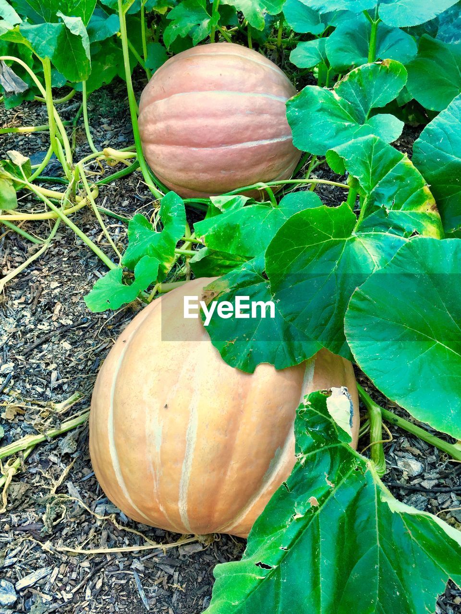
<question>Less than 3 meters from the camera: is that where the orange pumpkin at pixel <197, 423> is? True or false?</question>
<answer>true</answer>
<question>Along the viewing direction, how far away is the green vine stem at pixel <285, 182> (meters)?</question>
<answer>approx. 1.72 meters</answer>
